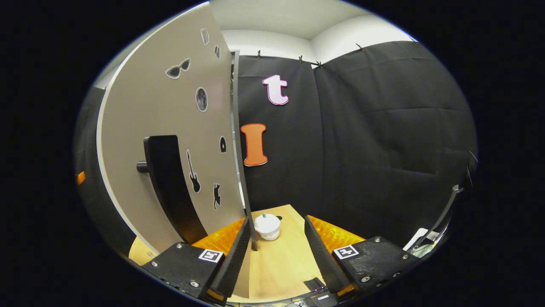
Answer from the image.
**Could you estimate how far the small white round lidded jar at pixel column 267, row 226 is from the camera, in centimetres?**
23.1

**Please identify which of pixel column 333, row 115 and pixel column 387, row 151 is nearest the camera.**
pixel column 387, row 151

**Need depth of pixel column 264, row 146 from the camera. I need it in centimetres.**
38.1

